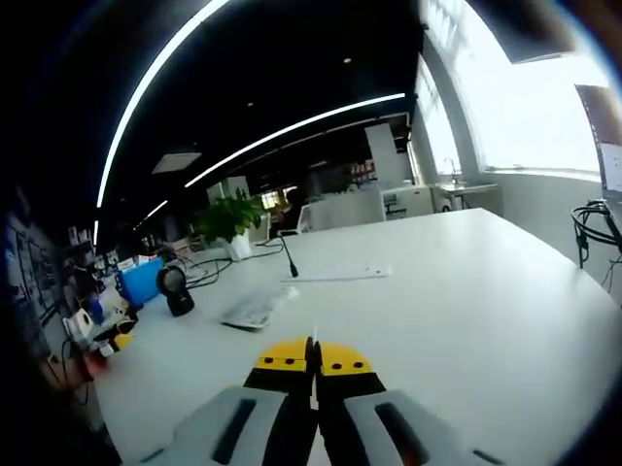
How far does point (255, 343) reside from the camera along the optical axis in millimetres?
301

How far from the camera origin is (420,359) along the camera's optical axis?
0.195 m

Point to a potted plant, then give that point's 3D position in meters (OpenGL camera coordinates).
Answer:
(228, 219), at (-0.436, 0.093, -0.880)

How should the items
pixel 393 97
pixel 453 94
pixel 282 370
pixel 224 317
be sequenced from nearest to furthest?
pixel 282 370, pixel 224 317, pixel 453 94, pixel 393 97

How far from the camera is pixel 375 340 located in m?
0.255

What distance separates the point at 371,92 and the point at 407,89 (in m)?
0.746

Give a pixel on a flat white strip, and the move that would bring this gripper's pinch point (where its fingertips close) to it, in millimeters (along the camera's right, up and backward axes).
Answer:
(340, 277), offset (30, -35, -365)

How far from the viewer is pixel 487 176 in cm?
127.3

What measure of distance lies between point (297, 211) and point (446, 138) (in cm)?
238.8

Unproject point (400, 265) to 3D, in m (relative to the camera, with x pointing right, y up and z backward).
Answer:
(0.184, -0.061, -0.465)

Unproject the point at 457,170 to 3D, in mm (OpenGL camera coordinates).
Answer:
(1657, 863, -2060)

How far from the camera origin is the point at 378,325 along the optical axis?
0.933 feet

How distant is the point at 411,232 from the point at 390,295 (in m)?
0.410

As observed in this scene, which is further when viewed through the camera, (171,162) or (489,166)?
(171,162)

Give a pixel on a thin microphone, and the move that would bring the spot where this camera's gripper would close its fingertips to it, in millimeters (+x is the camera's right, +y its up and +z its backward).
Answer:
[293, 271], offset (-91, -30, -424)

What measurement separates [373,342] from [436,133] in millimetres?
3518

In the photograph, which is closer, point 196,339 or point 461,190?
point 196,339

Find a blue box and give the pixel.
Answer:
(144,281)

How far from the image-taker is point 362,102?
322.0 centimetres

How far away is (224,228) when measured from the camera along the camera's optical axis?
0.891m

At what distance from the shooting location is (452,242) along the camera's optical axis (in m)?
0.501

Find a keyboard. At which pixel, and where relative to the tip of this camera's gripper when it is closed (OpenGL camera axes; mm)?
(257,307), offset (-150, -86, -273)
